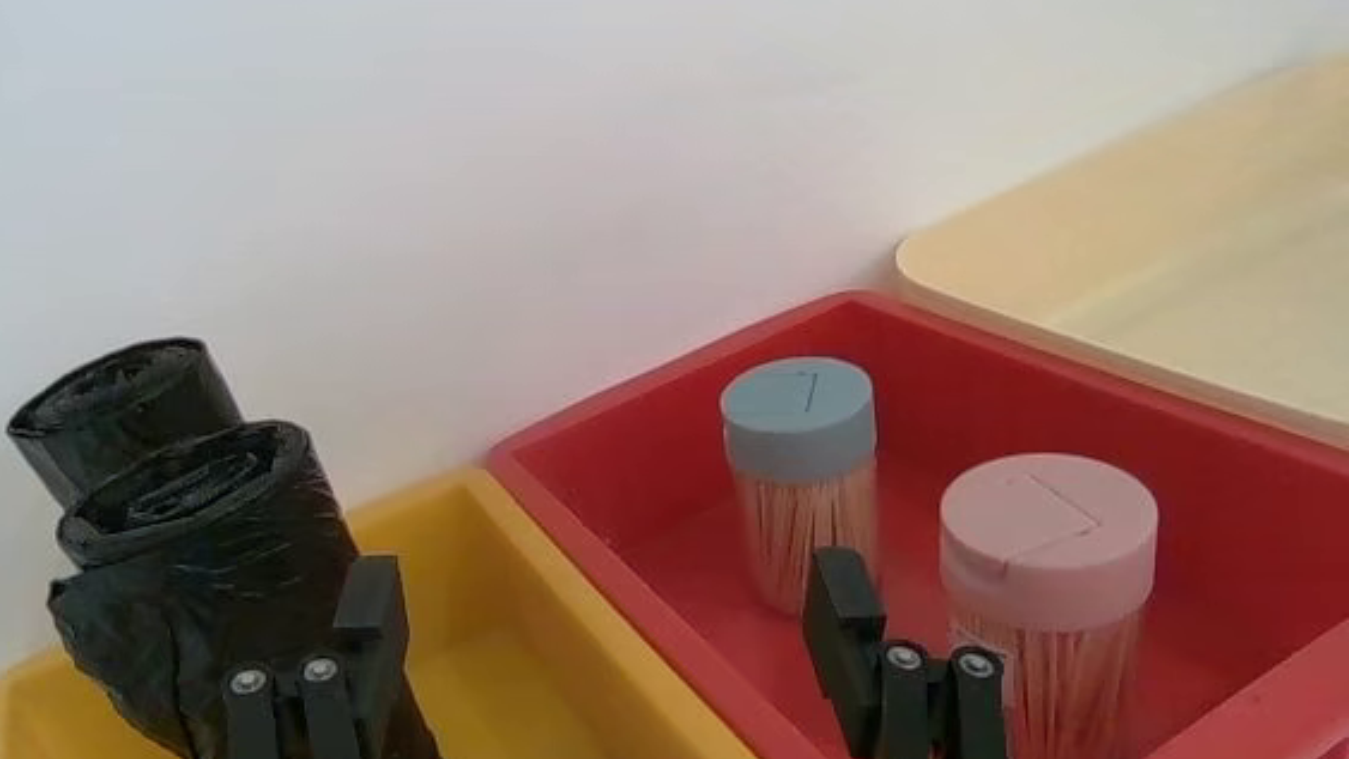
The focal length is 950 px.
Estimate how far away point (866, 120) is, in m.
0.398
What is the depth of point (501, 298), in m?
0.343
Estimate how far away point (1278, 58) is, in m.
0.519
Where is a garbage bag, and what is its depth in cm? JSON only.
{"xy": [154, 393], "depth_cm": 22.3}
